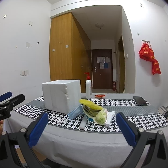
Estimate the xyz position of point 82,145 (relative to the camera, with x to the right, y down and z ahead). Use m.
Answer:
(-0.003, 0.187, 0.195)

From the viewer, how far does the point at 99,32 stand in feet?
9.32

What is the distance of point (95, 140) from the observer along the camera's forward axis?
0.22 m

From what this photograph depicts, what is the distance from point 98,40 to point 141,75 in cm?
331.8

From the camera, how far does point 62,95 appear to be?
1.260ft

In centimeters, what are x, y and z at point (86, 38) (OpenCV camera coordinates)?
(9.9, -186.2, 294.7)

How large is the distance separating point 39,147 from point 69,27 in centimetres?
205.1

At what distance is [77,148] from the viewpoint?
188 millimetres

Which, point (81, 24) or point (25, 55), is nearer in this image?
point (25, 55)

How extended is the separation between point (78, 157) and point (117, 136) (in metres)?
0.15

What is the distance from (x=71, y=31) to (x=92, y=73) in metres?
2.75

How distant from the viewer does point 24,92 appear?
1.12 metres

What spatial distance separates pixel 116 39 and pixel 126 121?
3688 millimetres

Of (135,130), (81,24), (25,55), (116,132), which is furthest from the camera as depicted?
(81,24)

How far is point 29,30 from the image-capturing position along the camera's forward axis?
3.462 ft

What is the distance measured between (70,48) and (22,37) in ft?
3.37

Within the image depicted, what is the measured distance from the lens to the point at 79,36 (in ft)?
6.94

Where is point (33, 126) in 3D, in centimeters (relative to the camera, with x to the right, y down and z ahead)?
(-5.4, 4.5, 6.6)

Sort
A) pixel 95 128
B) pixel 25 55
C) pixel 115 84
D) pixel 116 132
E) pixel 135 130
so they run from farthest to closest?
pixel 115 84
pixel 25 55
pixel 95 128
pixel 116 132
pixel 135 130

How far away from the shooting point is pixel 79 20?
1909 mm

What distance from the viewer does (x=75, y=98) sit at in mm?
464

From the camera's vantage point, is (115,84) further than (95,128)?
Yes
